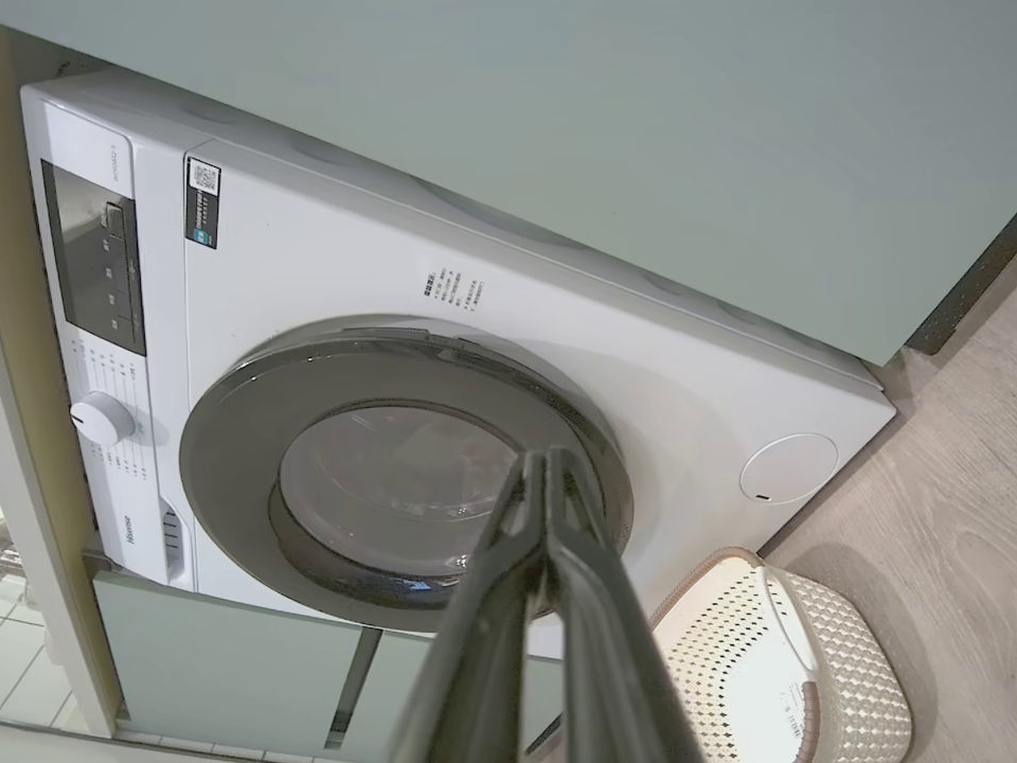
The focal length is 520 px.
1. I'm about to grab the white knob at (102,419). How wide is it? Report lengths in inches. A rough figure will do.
About 2 in across.
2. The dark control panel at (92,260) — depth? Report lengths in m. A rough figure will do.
Around 0.44 m.
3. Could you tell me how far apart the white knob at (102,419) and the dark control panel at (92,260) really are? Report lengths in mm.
175 mm or so.
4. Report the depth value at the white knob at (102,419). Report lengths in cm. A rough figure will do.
About 52 cm from the camera.
